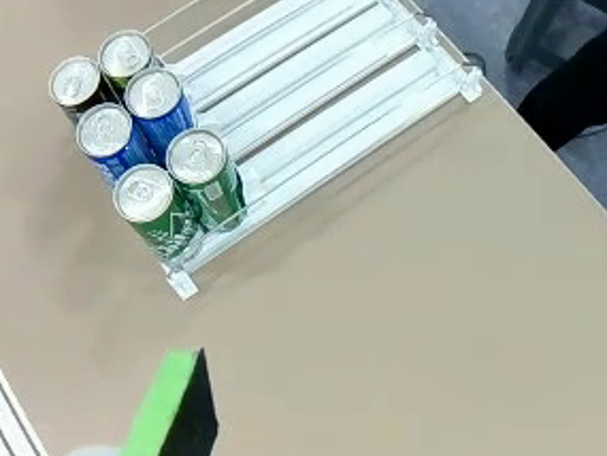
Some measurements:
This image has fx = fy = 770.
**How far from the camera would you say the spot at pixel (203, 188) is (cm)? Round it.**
64 centimeters

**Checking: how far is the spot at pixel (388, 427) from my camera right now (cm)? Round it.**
69 centimeters

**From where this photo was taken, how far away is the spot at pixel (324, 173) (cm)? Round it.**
77 centimeters

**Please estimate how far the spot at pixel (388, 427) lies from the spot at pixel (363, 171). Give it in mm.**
256 millimeters

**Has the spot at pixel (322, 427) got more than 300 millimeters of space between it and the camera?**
Yes

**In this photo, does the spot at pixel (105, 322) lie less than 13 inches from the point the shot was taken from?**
No

